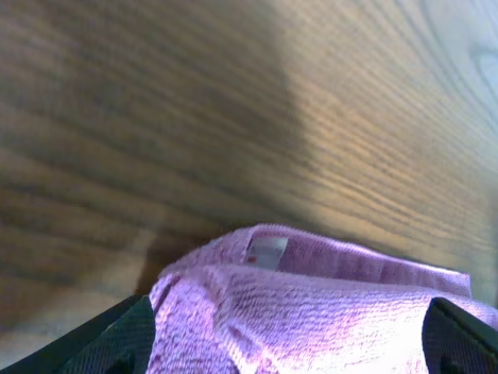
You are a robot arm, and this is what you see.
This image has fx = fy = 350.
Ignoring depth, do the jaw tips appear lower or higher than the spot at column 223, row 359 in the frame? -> Higher.
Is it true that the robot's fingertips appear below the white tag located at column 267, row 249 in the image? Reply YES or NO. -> YES.
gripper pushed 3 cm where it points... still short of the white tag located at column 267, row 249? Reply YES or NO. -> YES.
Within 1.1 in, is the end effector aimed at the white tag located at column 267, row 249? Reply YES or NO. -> YES.
